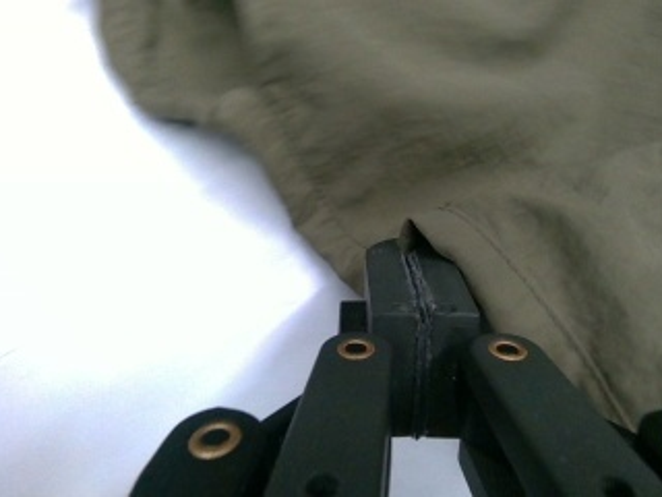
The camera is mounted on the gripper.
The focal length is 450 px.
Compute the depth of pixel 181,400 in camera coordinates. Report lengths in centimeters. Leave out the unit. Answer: 12.3
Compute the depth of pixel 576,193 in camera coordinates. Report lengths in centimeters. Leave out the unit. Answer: 12.0
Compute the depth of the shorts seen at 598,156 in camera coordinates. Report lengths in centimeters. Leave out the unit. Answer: 13.4
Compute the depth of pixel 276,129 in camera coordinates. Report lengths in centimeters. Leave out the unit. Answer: 15.3
